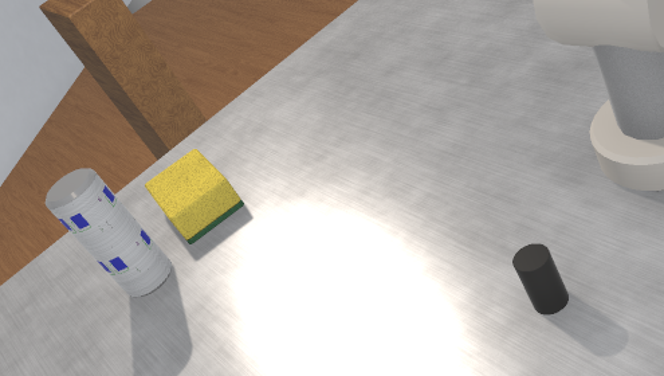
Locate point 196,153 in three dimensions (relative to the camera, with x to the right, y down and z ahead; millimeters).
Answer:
(-151, -38, 947)

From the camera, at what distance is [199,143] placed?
105.8cm

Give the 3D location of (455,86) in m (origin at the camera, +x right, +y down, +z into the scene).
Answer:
(0.132, -0.108, 0.872)

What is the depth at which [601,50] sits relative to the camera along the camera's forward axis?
58.0cm

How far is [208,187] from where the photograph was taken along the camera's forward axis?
2.866 ft

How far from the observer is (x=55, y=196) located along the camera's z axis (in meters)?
0.786

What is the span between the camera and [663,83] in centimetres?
57.5

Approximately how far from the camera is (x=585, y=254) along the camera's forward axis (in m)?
0.601

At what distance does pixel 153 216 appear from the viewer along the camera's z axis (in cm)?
96.6

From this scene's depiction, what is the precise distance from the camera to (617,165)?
61.7cm

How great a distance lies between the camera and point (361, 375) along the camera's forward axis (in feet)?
2.034
